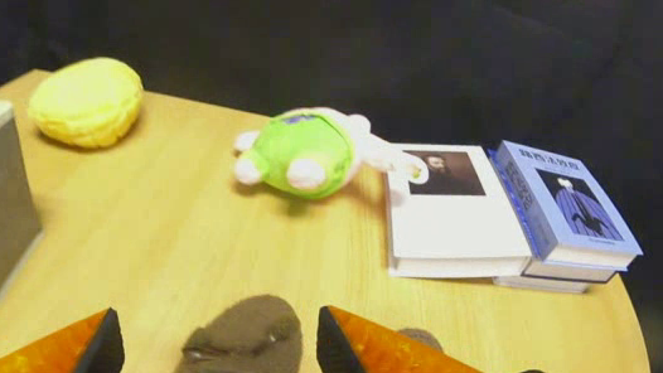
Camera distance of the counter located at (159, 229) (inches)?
Approximately 16.5 in.
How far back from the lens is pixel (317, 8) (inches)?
25.4 in or so.
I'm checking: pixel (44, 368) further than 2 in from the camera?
yes
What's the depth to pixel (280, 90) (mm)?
739 mm.
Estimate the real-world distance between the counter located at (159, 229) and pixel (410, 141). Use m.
approx 0.514 m
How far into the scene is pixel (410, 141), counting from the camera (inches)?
30.6 in.
